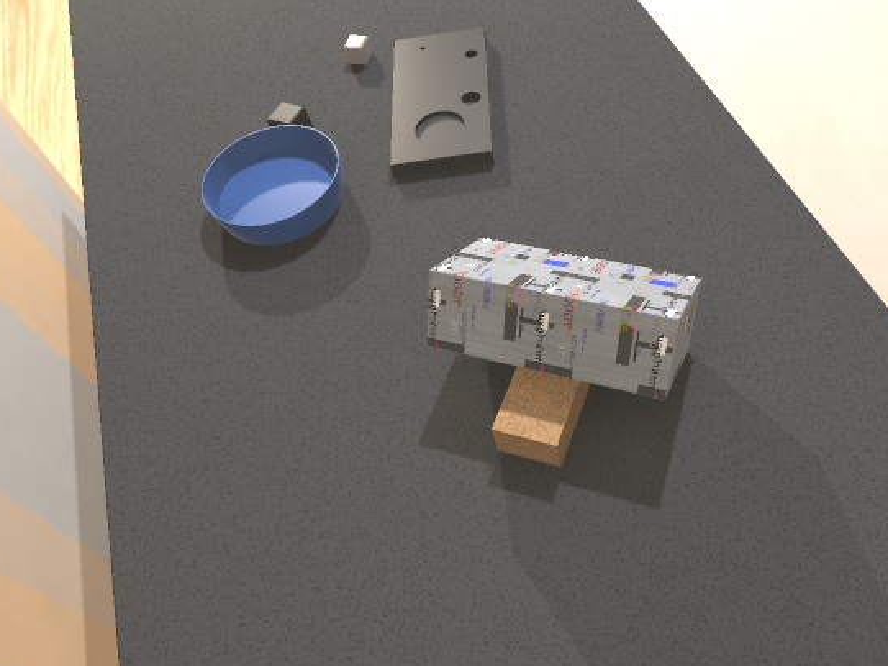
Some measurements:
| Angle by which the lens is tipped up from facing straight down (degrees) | 38 deg |
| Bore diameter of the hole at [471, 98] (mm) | 16 millimeters |
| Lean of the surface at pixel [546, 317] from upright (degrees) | 33 deg |
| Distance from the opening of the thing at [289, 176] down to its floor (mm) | 20 millimeters |
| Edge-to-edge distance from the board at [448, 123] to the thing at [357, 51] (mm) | 24 millimeters |
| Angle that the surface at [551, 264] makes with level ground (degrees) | 33 deg |
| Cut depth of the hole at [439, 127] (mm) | 4 millimeters |
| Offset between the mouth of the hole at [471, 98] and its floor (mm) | 7 millimeters |
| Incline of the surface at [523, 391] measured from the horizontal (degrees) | 0 deg |
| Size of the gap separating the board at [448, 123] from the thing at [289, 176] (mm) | 38 millimeters |
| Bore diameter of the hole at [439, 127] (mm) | 41 millimeters |
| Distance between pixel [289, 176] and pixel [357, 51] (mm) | 150 millimeters |
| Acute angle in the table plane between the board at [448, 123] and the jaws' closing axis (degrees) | 85 deg |
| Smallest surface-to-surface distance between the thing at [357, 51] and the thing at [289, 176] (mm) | 113 millimeters |
